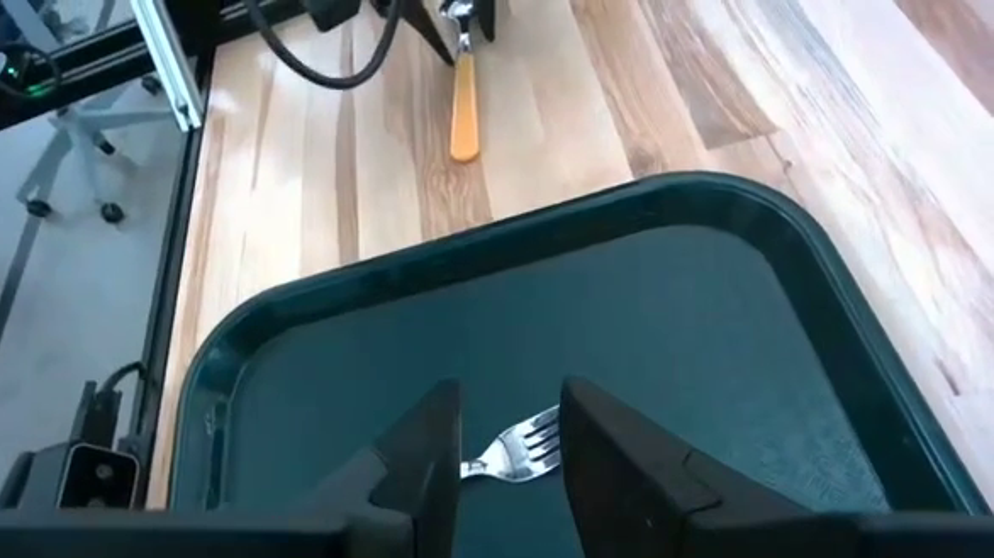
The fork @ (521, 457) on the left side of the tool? no
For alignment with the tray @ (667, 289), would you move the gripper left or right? right
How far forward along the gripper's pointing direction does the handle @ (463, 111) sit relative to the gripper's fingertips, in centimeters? approximately 31.3 cm
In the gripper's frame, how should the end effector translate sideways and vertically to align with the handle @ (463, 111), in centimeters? left by 0.7 cm, then up by 5.2 cm
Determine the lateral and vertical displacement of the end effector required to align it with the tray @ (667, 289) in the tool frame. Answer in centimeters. right by 9.7 cm, then down by 3.4 cm
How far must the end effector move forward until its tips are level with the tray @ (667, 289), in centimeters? approximately 17.6 cm
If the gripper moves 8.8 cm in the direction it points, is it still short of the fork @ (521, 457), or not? yes
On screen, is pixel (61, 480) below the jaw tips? yes
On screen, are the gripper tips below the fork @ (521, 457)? no
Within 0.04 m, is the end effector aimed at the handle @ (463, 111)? no
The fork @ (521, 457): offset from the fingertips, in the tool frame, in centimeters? right by 2.0 cm, then down by 10.4 cm, then forward by 12.9 cm
